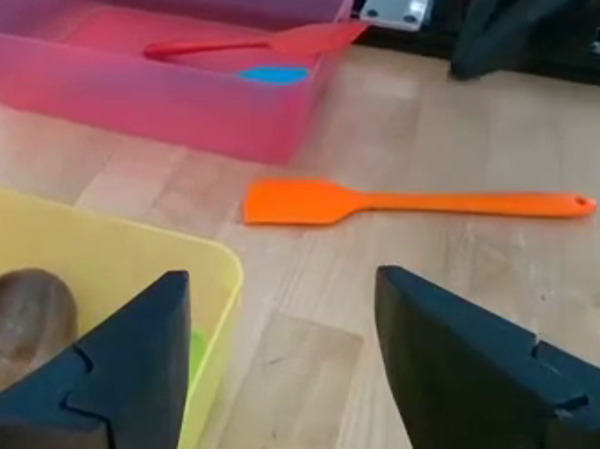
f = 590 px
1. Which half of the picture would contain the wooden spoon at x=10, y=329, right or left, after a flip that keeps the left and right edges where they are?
left
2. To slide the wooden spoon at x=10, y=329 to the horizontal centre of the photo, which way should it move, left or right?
right
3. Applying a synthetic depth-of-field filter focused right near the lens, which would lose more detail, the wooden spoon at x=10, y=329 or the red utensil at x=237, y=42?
the red utensil
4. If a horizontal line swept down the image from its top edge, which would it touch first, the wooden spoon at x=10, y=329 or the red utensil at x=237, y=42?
the red utensil
